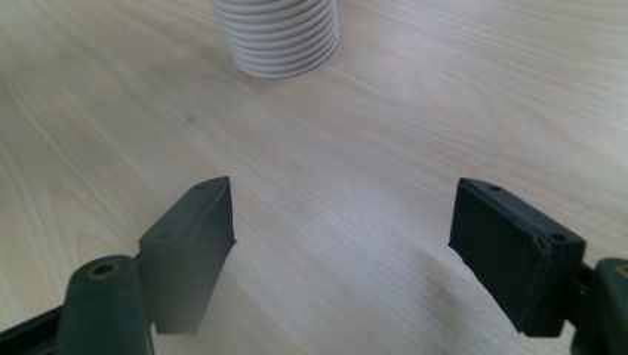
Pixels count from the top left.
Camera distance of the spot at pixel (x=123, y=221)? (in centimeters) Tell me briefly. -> The depth of the spot at pixel (x=123, y=221) is 15.7cm.
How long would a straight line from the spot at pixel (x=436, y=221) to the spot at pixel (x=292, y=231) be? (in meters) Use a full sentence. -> The actual distance between the spot at pixel (x=436, y=221) and the spot at pixel (x=292, y=231) is close to 0.060m.
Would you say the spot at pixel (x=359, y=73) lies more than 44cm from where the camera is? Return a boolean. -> False
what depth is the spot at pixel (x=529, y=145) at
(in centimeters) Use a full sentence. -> The spot at pixel (x=529, y=145) has a depth from the camera of 14.6cm.
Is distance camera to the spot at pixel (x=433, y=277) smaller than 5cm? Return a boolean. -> False
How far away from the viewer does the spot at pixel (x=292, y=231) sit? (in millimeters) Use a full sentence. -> The distance from the camera to the spot at pixel (x=292, y=231) is 140mm.
